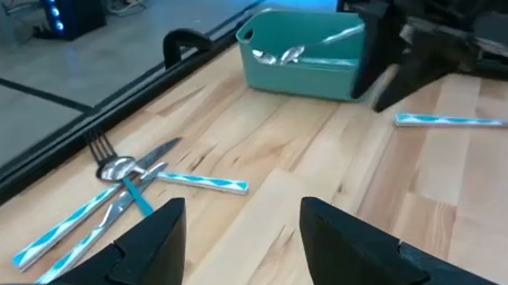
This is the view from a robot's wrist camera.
Would pushing the knife at 35,249 toward the gripper mean moving it leftward in the camera's view?
Answer: no
If the photo were a map with north at the top, would the fork at 104,154 be north of the knife at 35,249?
Answer: yes
Which would a vertical shutter slit moving right-to-left across the frame expose last, the light-blue handle at 215,183 or the knife at 35,249?
Answer: the knife
Which is safer from a crop that removes the top part of the photo, the knife at 35,249 or the fork at 104,154?
Answer: the knife
Would taping a card over the right half of the image leave the fork at 104,154 mostly uncovered?
Answer: yes
To slide the fork at 104,154 horizontally in the image until it touches the light-blue handle at 215,183, which way does the fork at 104,154 move, left or right?
Answer: right
